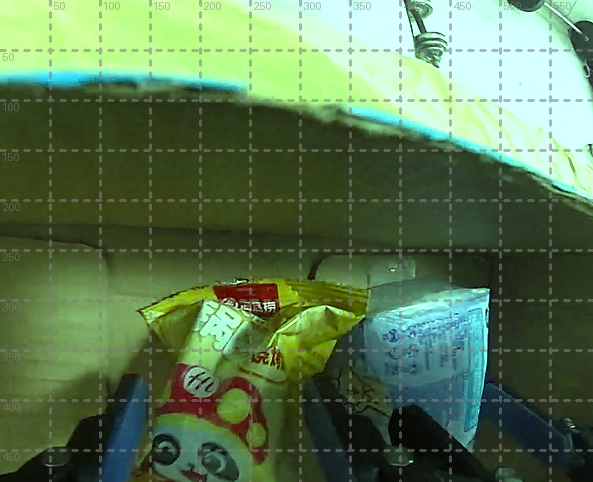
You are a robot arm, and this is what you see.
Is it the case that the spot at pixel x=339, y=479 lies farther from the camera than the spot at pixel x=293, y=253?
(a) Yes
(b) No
b
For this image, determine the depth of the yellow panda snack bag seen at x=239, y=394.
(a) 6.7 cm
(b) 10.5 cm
b
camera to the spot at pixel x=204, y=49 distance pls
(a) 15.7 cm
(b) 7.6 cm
a
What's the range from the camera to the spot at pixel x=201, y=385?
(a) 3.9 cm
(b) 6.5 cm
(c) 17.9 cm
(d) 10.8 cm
d
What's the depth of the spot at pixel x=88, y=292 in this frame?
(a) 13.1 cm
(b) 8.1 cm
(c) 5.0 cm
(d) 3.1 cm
a
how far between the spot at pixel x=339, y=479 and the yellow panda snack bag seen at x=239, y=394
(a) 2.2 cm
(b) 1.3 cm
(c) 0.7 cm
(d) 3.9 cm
d
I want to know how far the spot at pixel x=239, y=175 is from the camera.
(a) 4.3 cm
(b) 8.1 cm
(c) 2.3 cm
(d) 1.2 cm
b
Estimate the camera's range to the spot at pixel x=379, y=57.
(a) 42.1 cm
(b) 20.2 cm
b
